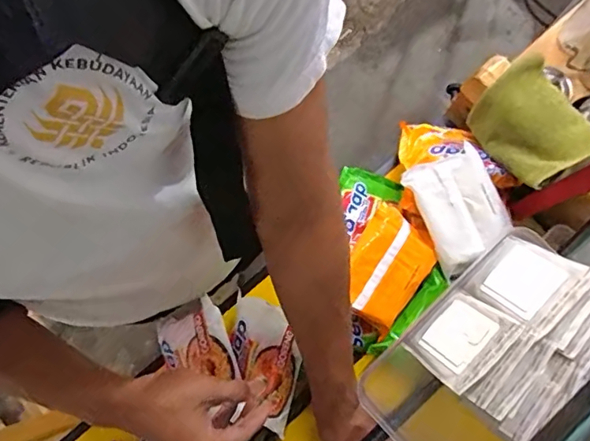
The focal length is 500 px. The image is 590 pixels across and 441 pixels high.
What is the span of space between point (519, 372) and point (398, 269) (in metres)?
0.241

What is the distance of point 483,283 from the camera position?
0.439 metres

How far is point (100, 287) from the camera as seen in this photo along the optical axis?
17.48 inches

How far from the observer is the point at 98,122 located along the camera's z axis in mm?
248

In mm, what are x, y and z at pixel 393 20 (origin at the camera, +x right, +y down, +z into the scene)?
(333, -674, 1701)

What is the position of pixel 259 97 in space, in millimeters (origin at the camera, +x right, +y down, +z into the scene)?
(-21, -73, 298)

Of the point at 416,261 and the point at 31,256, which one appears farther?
the point at 416,261

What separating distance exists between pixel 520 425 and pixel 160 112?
33.9 cm

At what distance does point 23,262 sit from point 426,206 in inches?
17.63

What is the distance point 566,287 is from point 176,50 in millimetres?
340

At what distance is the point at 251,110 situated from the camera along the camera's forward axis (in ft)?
1.025

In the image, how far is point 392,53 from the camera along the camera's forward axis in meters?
1.712

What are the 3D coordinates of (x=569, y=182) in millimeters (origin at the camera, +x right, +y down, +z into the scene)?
(291, -41, 535)

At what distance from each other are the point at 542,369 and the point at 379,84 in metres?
1.498

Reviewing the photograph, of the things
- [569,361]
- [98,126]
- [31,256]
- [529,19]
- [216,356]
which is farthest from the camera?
[529,19]

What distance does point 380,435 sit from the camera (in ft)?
1.500

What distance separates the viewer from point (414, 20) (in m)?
1.666

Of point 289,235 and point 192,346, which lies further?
point 192,346

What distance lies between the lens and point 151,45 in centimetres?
23.1

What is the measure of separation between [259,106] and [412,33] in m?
1.530

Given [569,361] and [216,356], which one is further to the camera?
[216,356]

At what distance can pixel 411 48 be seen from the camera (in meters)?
1.675

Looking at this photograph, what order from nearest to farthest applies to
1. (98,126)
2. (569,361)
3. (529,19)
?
(98,126) → (569,361) → (529,19)
